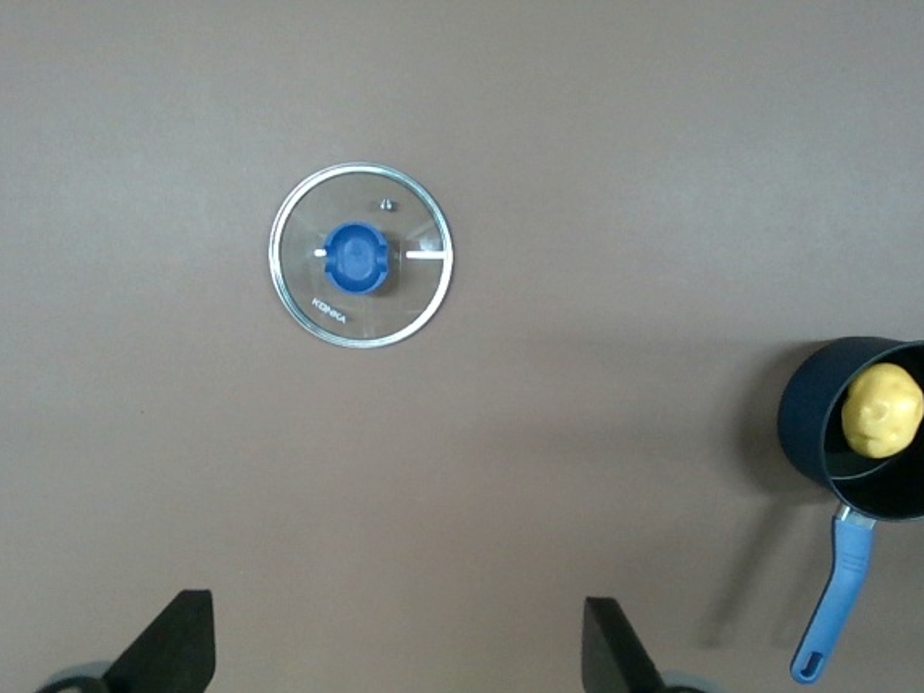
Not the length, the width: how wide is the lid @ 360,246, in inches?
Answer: 6.8 inches.
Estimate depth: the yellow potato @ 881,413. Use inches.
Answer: 22.6 inches.
